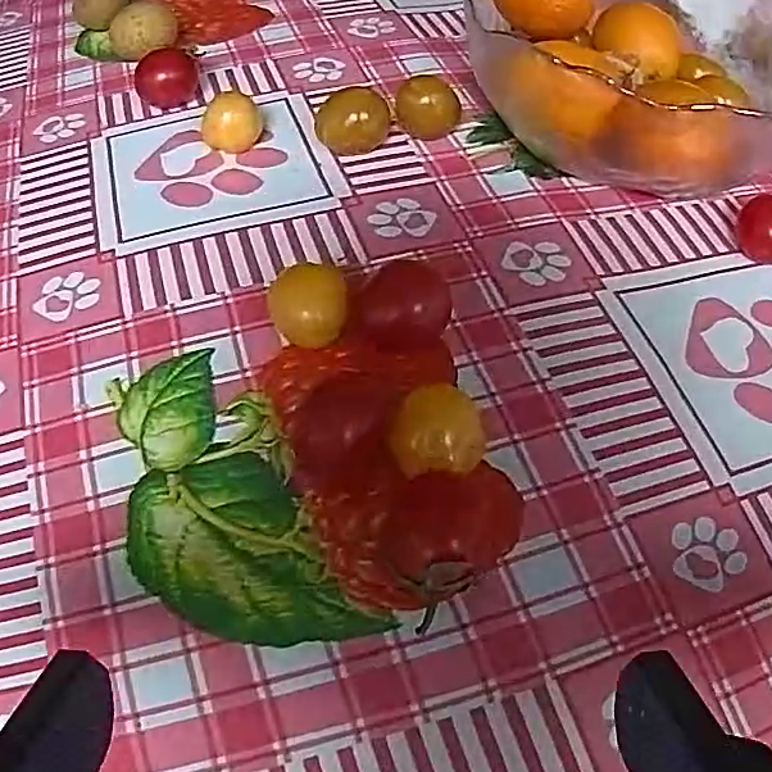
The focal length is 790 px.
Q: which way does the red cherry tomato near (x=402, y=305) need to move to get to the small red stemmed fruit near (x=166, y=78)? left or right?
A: Left
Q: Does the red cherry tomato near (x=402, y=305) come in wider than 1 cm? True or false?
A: True
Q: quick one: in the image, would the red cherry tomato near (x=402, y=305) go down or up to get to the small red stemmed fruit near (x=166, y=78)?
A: Up
